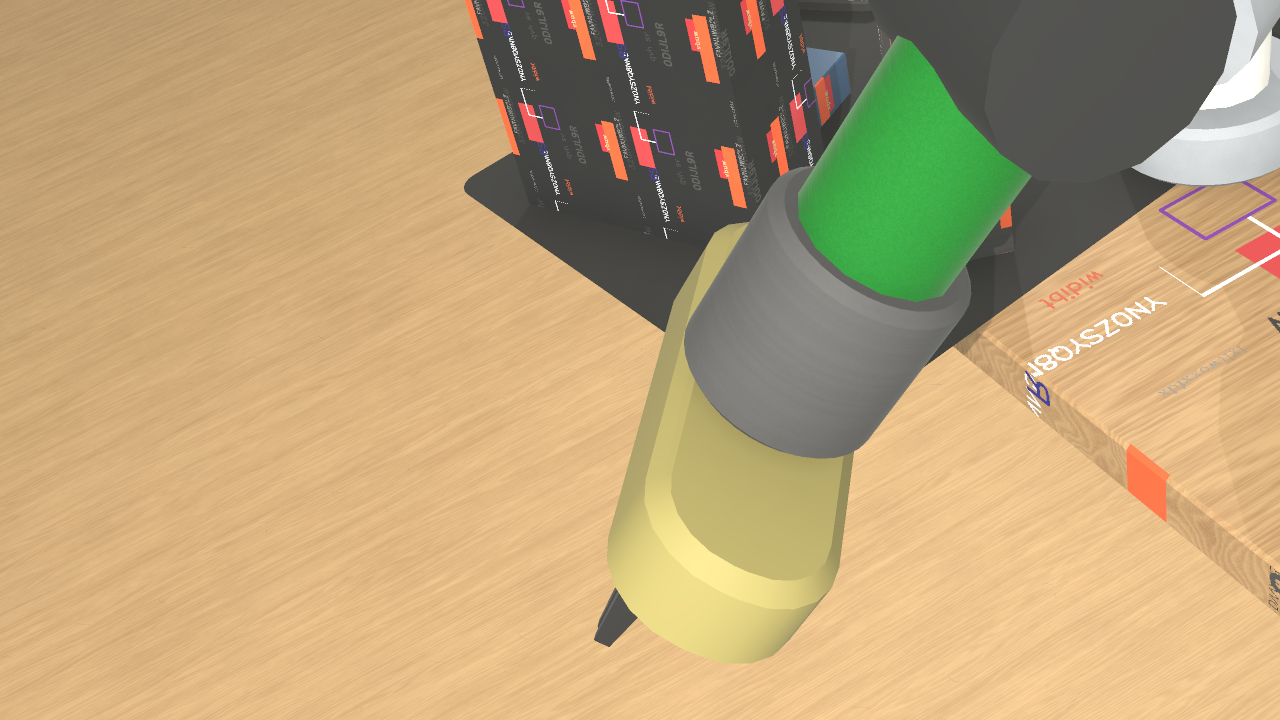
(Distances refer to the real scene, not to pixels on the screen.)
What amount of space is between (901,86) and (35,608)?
169.8 cm

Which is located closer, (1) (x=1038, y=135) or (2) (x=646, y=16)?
(1) (x=1038, y=135)

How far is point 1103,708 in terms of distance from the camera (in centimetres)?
148.2

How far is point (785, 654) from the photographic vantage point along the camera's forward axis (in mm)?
1600

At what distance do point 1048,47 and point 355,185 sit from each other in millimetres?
2103

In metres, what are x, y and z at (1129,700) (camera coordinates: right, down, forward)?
(0.425, 0.296, 1.483)

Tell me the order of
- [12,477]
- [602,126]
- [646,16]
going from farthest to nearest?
1. [12,477]
2. [602,126]
3. [646,16]

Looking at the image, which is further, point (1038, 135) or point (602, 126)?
point (602, 126)

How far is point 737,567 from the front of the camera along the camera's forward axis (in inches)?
15.15

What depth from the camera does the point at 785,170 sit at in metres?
0.873

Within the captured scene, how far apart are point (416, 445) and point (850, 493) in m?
0.509

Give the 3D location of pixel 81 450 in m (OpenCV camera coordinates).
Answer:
(-0.673, 0.109, 2.057)

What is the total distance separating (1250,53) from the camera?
2.609ft

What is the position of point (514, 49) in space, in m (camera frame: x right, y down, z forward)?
(-0.065, -0.162, 0.889)

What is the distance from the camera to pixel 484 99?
246.7cm

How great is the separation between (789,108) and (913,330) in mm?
488

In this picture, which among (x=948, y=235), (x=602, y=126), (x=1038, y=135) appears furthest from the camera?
(x=602, y=126)

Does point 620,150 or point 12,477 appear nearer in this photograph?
point 620,150

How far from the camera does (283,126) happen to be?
2532mm

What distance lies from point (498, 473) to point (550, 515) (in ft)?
0.321

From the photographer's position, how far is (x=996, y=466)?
172.0cm

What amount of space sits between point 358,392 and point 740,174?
4.083 ft

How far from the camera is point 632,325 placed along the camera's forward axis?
2.011 metres
